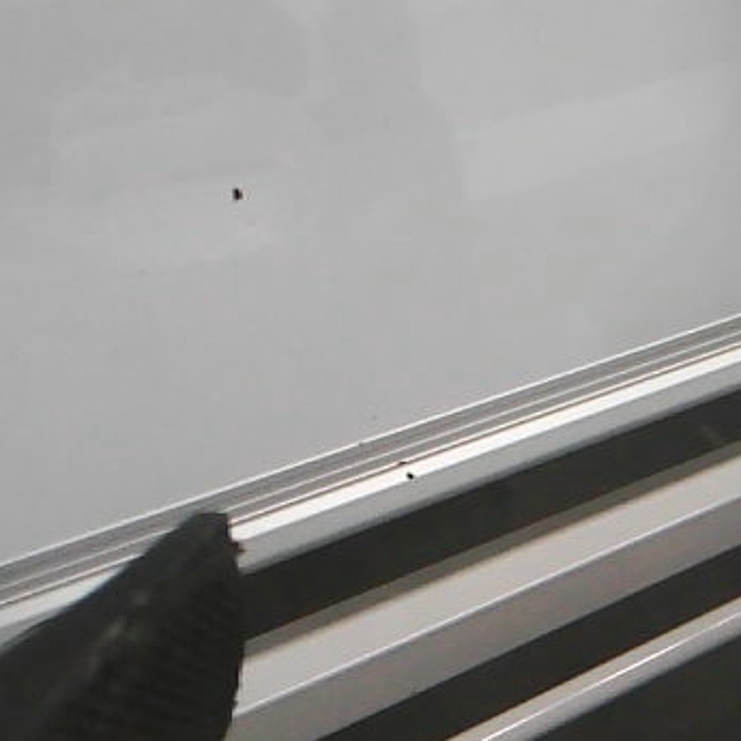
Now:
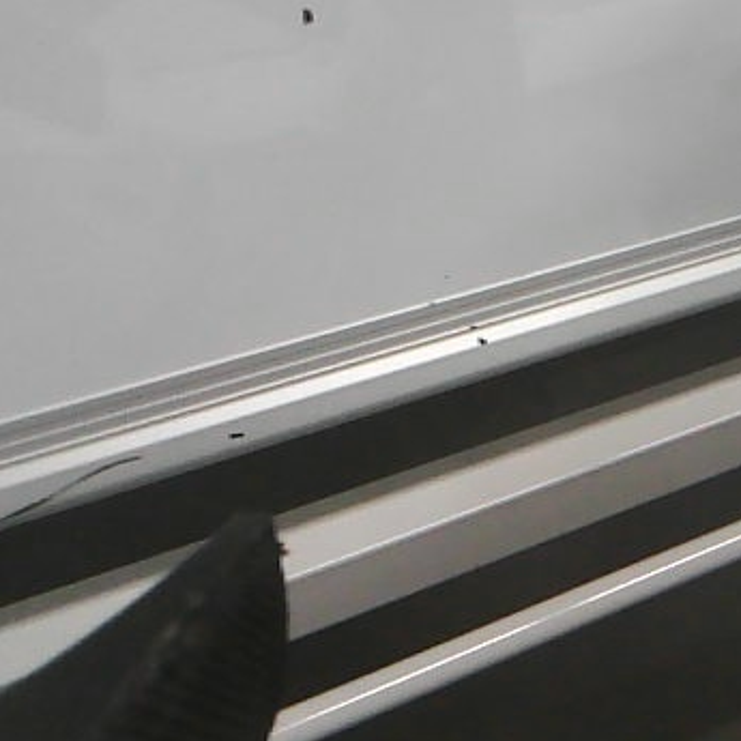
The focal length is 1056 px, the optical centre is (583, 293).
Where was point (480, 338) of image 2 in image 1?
[408, 473]
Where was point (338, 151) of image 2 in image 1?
[264, 311]
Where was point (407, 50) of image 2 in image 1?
[326, 217]
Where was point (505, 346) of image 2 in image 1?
[433, 479]
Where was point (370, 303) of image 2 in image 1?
[299, 448]
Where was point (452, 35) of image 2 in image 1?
[368, 201]
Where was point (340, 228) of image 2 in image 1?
[268, 381]
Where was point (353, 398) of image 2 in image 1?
[284, 540]
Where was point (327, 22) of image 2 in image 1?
[250, 198]
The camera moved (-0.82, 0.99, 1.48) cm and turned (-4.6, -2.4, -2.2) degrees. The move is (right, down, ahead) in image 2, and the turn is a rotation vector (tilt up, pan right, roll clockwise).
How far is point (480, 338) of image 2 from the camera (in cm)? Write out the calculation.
Match in image 1: (408, 473)
Lens distortion: small
Corrected for the turn = (408, 473) rotated by (4.6, 2.4, 2.2) degrees = (450, 380)
Shift in y = 380 − 338 = 42 px
Pixels from centre = 380 − 293 = 87 px
Depth = (focal length × move down − pixels from centre × move ahead) ÷ shift = (1056 × 0.99 − 87 × 1.48) ÷ 42 = (1045.44 − 128.76) ÷ 42 = 916.68 ÷ 42 = 21.8 cm
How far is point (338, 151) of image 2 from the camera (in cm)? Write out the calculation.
Match in image 1: (264, 311)
Lens distortion: small
Corrected for the turn = (264, 311) rotated by (4.6, 2.4, 2.2) degrees = (312, 215)
Shift in y = 215 − 151 = 64 px
Pixels from centre = 215 − 293 = -78 px
Depth = (focal length × move down − pixels from centre × move ahead) ÷ shift = (1056 × 0.99 − (-78) × 1.48) ÷ 64 = (1045.44 − (-115.44)) ÷ 64 = 1160.88 ÷ 64 = 18.1 cm
